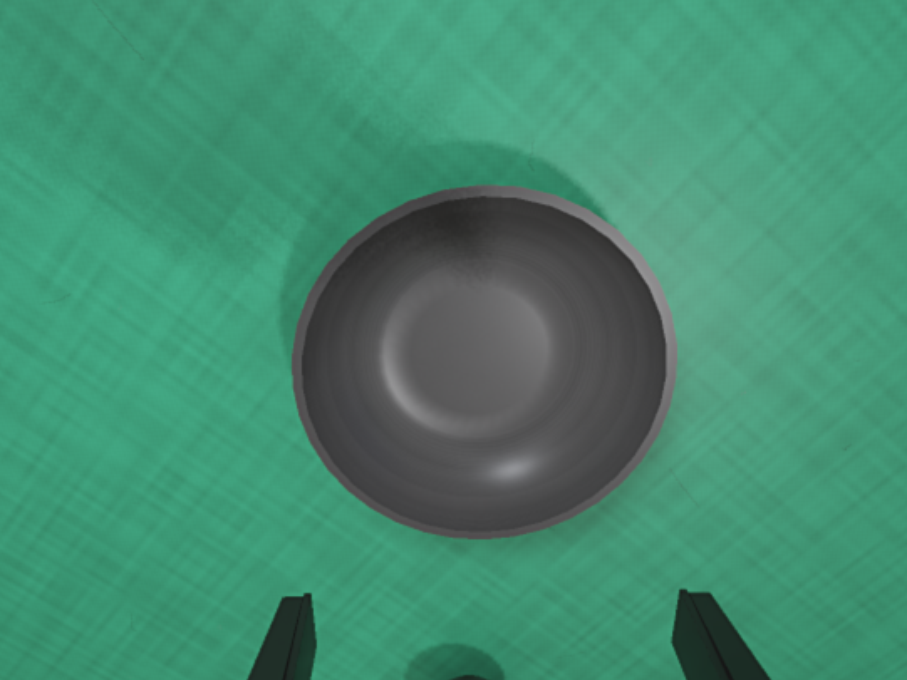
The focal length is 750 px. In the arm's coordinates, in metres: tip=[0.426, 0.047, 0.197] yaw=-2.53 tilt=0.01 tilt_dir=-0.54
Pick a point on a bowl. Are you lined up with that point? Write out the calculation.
Bowl: pixel (483, 362)
Spot straight below the gripper: (467, 364)
Offset right in the picture ≈ 0.006 m
Offset up in the picture ≈ 0.001 m
Picture right, in the arm's axes = (cos(yaw), sin(yaw)) = (cos(-2.53), sin(-2.53)) = (-0.819, -0.574)
Picture up, in the arm's axes = (-sin(yaw), cos(yaw)) = (0.574, -0.819)
Move = offset right * picture right + offset up * picture up = 0.006 * (-0.819, -0.574) + 0.001 * (0.574, -0.819) = (-0.004, -0.004) m
New position = tip + move = (0.426, 0.047) + (-0.004, -0.004) = (0.422, 0.043) m
Length of the move = sqrt((-0.004)^2 + (-0.004)^2) = 0.006 m
Lined up (within 0.02 m)? 0.006 < 0.02, so yes
